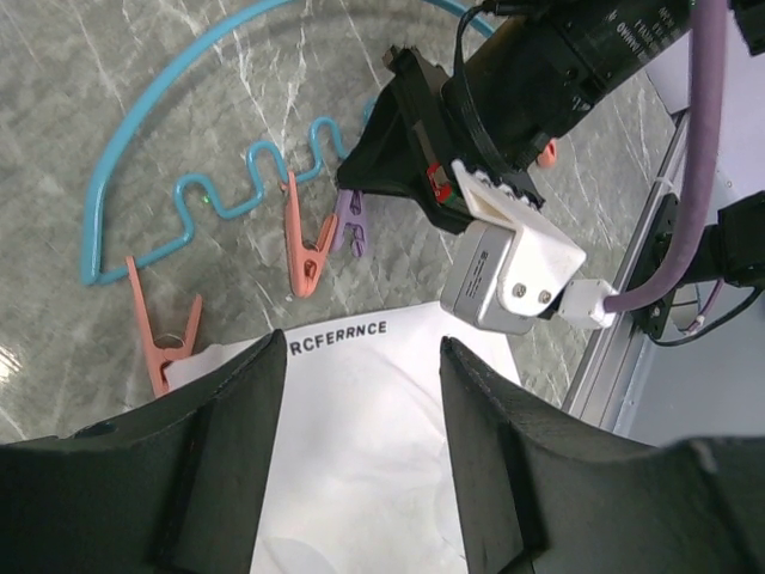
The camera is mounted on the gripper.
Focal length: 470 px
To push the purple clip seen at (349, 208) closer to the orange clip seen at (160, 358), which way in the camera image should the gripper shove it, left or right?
left
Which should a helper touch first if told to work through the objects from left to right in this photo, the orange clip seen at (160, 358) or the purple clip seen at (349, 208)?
the orange clip
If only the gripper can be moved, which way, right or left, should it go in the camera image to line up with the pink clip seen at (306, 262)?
left
